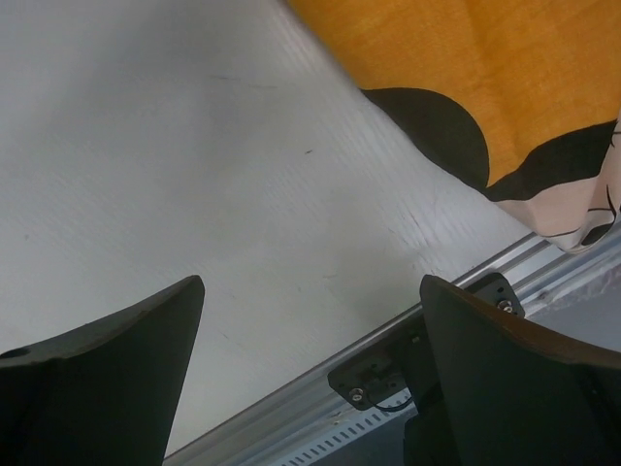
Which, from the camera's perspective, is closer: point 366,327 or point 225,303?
point 225,303

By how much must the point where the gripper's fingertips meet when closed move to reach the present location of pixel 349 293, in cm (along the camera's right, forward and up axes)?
(3.5, 18.8, -3.2)

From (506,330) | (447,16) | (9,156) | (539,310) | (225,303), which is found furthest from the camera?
(539,310)

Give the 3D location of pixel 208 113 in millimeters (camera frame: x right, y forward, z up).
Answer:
(-68, 246, 82)

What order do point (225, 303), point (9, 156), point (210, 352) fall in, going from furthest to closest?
point (210, 352), point (225, 303), point (9, 156)

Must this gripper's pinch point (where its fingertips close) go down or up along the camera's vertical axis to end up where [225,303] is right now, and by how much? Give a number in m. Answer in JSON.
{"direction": "down", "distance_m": 0.038}

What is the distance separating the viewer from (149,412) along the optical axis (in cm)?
10.4

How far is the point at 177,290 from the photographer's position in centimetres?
12.5

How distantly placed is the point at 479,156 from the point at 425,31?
8.8cm

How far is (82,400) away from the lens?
0.07m

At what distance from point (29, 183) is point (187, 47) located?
0.14 meters

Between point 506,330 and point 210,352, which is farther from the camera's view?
point 210,352

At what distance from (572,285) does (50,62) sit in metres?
0.46

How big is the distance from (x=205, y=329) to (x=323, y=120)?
0.673 ft

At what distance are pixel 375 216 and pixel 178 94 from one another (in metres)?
0.17

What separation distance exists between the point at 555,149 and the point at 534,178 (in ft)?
0.07

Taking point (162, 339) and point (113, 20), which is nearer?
point (162, 339)

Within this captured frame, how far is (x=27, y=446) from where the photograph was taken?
0.209 feet

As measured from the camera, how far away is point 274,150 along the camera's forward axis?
0.27 meters

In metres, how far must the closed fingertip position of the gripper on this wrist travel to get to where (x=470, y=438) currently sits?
0.07

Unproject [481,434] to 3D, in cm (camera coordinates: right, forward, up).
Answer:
(4.4, 9.7, -5.1)

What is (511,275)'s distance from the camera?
35.2 centimetres

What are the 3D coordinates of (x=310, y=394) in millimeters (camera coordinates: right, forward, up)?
(-1, 395, -163)

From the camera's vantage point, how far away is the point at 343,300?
1.116ft

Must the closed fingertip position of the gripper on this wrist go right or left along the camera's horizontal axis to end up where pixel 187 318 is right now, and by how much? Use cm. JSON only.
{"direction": "left", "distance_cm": 4.3}

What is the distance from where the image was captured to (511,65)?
221 mm

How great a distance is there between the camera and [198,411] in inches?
15.16
